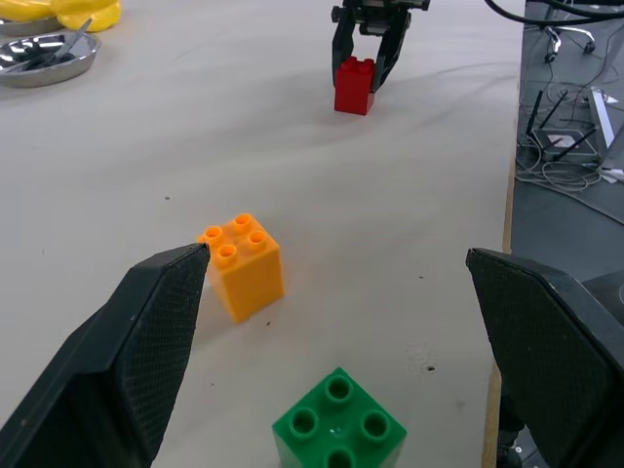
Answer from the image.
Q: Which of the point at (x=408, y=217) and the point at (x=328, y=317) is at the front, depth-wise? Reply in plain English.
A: I'd say the point at (x=328, y=317).
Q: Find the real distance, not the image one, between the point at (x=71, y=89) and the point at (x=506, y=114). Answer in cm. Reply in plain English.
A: Best guess: 44.5 cm.
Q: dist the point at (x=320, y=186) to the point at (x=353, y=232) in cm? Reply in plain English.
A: It comes to 5.4 cm.
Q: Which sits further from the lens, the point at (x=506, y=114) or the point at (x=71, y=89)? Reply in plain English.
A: The point at (x=71, y=89).
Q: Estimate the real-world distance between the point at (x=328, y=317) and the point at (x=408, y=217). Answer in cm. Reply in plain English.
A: approx 9.0 cm
